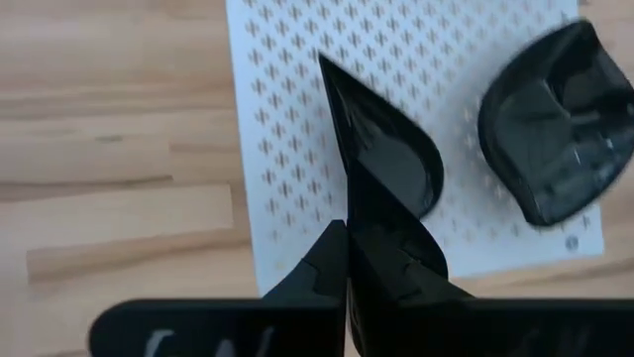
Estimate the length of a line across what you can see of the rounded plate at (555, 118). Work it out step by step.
Real span ≈ 8.7 cm
Opposite edges: (515, 57), (604, 190)
Span in pixels = √((604 − 515)² + (190 − 57)²) = 160 px
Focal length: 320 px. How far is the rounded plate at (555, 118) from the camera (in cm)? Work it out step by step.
Depth = focal length × real span / span in pixels = 320 × 8.7 / 160 = 17.4 cm
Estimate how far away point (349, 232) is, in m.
0.093
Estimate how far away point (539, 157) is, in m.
0.164
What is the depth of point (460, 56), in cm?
19.0
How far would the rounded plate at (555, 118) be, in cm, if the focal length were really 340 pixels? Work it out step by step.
Depth = focal length × real span / span in pixels = 340 × 8.7 / 160 = 18.5 cm
